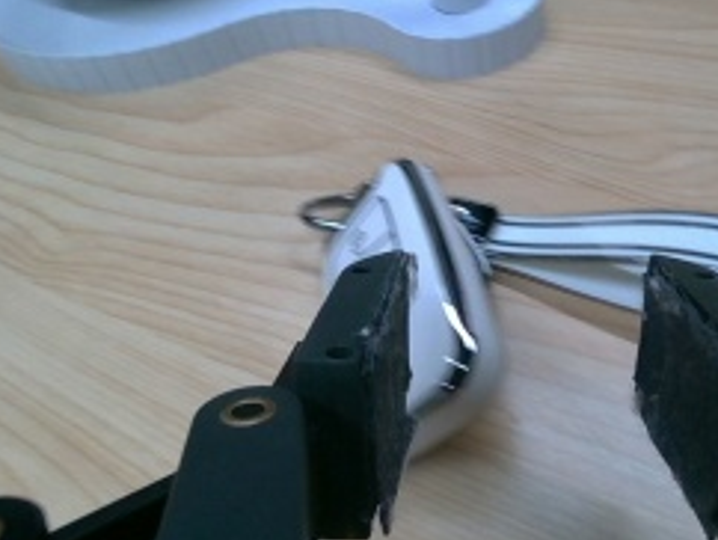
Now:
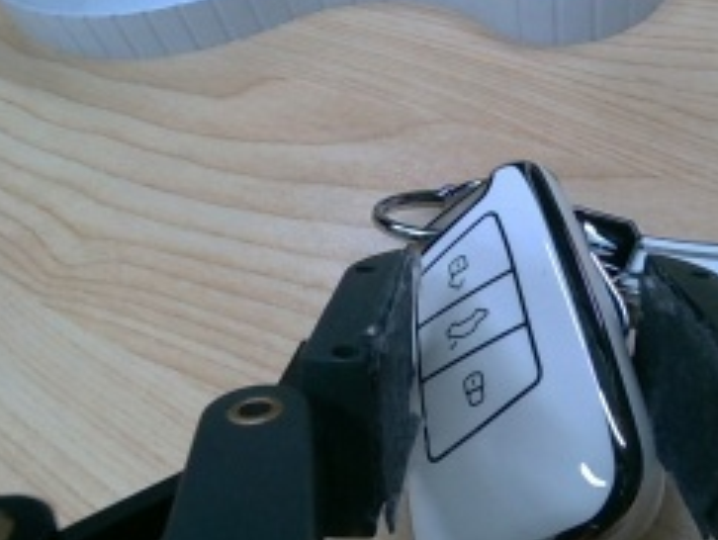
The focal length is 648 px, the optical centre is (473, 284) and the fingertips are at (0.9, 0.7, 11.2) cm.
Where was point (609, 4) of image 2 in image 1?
[493, 47]
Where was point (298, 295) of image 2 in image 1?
[243, 267]
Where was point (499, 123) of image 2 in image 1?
[406, 137]
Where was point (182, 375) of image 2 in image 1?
[149, 329]
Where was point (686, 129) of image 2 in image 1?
[548, 139]
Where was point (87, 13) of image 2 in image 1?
[69, 55]
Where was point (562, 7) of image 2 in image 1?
[456, 49]
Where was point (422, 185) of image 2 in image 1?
[342, 186]
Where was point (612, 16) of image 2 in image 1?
[496, 56]
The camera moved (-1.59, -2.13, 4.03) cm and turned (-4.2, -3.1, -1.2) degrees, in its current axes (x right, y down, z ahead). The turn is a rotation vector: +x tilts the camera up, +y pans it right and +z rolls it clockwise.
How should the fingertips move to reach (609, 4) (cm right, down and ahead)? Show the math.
Same point in image 1: (493, 47)
Lens distortion: small
With the camera's turn undone = (493, 47) rotated by (4.2, 3.1, 1.2) degrees = (535, -9)
Disparity in x = 535 − 609 = -74 px
Pixels from centre = 535 − 473 = 62 px
Depth = (focal length × move right − pixels from centre × move ahead) / disparity = (648 × (-1.59) − 62 × 4.03) / (-74) = (-1030.32 − 249.86) / (-74) = -1280.18 / (-74) = 17.3 cm
Right of the camera = (x − centre x) × depth / focal length = (609 − 473) × 17.3 / 648 = 3.6 cm
Down from the camera = (y − centre y) × depth / focal length = (4 − 284) × 17.3 / 648 = -7.5 cm
Offset = (right, down, depth) − fingertips = (3.6, -7.5, 17.3) − (0.9, 0.7, 11.2) = (2.7, -8.2, 6.1) cm
Is that point where the fingertips would close? no
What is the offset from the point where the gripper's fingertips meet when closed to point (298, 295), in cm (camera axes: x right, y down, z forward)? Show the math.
Same point in image 1: (243, 267)
Lens distortion: small
With the camera's turn undone = (243, 267) rotated by (4.2, 3.1, 1.2) degrees = (282, 216)
Disparity in y = 216 − 295 = -79 px
Pixels from centre = 216 − 284 = -68 px
Depth = (focal length × move down − pixels from centre × move ahead) / disparity = (648 × (-2.13) − (-68) × 4.03) / (-79) = (-1380.24 − (-274.04)) / (-79) = -1106.2 / (-79) = 14.0 cm
Right of the camera = (x − centre x) × depth / focal length = (298 − 473) × 14.0 / 648 = -3.8 cm
Down from the camera = (y − centre y) × depth / focal length = (295 − 284) × 14.0 / 648 = 0.2 cm
Offset = (right, down, depth) − fingertips = (-3.8, 0.2, 14.0) − (0.9, 0.7, 11.2) = (-4.7, -0.5, 2.8) cm
Is that point where the fingertips would close? no
